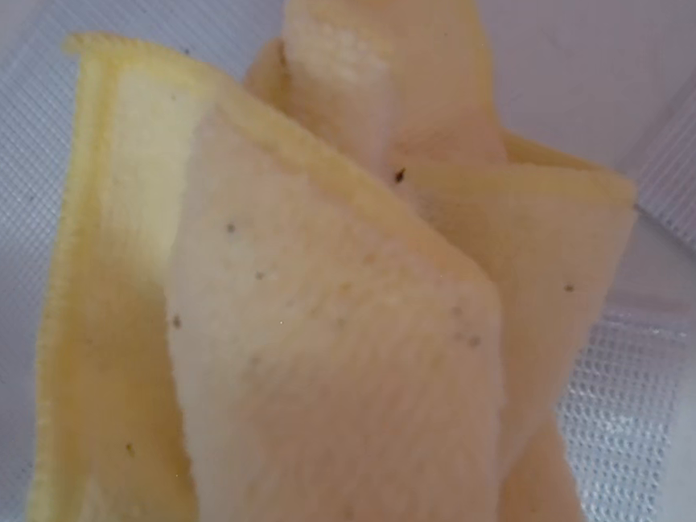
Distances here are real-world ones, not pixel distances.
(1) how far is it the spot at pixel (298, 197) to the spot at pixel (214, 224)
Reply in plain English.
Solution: My estimate is 1.3 centimetres.
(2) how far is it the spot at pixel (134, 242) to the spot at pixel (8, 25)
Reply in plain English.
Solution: My estimate is 16.8 centimetres.
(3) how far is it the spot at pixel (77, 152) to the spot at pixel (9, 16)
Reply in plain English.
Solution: My estimate is 15.1 centimetres.
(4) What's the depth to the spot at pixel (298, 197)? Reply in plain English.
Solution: The depth is 7.9 centimetres.
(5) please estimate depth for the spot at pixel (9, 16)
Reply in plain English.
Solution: Roughly 21.8 centimetres from the viewpoint.
